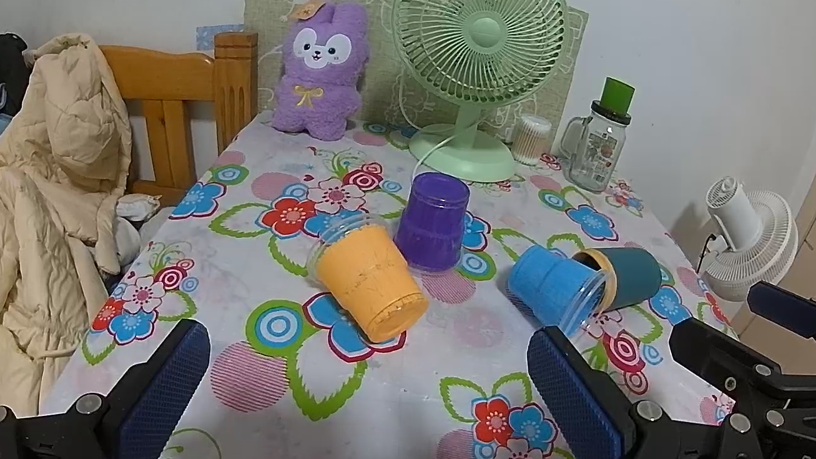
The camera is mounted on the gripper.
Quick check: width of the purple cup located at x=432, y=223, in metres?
0.059 m.
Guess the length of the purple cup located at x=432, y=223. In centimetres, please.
9.2 cm.
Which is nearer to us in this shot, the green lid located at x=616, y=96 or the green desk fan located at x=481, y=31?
The green desk fan.
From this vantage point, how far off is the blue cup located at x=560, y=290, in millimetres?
281 mm.
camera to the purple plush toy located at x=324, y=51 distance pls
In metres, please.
0.544 m.
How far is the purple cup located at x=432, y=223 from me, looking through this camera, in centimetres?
33.7 cm.
